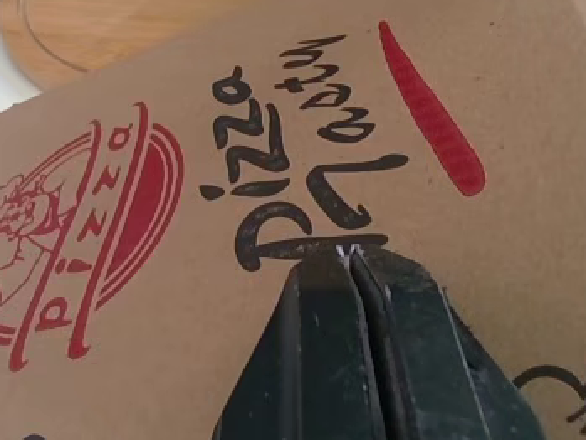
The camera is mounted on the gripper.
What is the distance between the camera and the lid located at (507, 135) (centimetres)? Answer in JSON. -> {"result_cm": 11.9}
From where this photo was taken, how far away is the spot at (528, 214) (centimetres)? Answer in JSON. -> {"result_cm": 10.7}
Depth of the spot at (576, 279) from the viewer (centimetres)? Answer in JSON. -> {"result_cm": 9.6}
